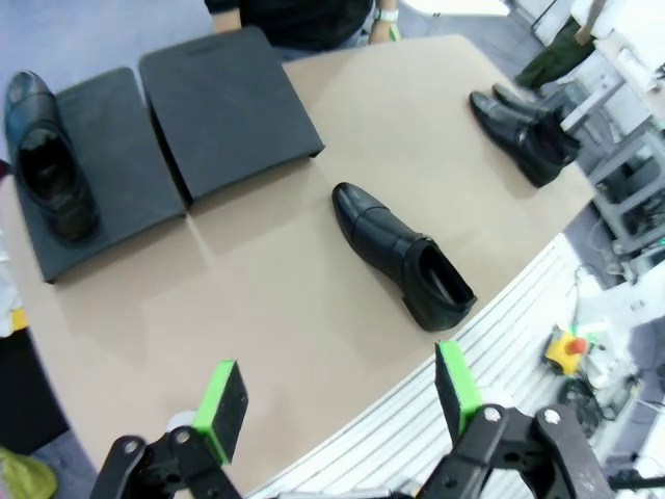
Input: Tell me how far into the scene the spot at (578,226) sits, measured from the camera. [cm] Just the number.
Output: 205.5
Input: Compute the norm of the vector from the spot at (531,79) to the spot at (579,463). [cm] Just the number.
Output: 287.0
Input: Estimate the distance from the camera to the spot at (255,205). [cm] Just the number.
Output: 55.3
